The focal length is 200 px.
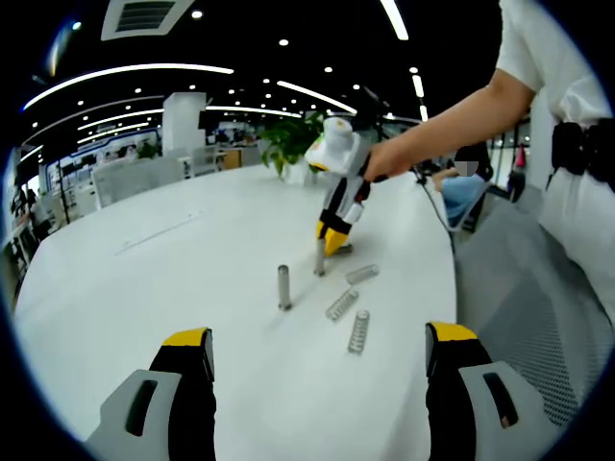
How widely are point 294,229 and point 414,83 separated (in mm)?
4947

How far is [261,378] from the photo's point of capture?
0.14 m

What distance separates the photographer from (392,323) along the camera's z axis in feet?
0.70

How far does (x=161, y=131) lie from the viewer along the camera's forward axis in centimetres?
391.6

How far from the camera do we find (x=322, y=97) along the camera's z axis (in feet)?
15.85

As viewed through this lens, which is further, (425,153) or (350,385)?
(425,153)

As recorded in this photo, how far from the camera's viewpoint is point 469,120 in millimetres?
195

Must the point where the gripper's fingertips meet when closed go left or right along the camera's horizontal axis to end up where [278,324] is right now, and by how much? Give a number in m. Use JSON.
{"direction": "left", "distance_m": 0.045}

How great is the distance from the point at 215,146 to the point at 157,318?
3.23 m

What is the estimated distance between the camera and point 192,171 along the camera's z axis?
2.57m

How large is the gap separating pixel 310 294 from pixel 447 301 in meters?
0.20

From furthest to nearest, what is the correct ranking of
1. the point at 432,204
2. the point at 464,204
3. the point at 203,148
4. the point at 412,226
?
the point at 203,148 → the point at 464,204 → the point at 432,204 → the point at 412,226

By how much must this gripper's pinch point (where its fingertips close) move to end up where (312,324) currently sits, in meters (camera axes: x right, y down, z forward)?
(-0.007, 0.041, 0.097)

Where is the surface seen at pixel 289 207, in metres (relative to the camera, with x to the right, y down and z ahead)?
(-0.071, -0.072, 0.546)

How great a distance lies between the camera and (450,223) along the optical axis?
996 millimetres

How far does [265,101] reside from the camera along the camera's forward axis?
16.785ft

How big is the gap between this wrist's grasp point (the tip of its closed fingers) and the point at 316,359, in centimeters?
8.3

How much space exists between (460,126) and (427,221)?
362 millimetres

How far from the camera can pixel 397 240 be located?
0.41 metres

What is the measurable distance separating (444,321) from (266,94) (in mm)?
6628

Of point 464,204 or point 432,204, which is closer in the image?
point 432,204

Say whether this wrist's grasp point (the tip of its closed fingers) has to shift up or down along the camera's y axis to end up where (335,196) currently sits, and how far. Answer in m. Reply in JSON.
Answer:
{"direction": "up", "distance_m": 0.120}

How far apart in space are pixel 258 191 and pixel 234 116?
596.3 centimetres

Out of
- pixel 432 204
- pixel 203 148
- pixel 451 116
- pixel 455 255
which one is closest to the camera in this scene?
pixel 451 116

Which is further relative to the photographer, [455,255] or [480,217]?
[480,217]

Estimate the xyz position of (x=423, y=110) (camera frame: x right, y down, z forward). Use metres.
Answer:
(2.912, -3.351, 4.224)

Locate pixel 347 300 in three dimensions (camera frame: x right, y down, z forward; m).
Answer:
(0.039, 0.082, 0.244)
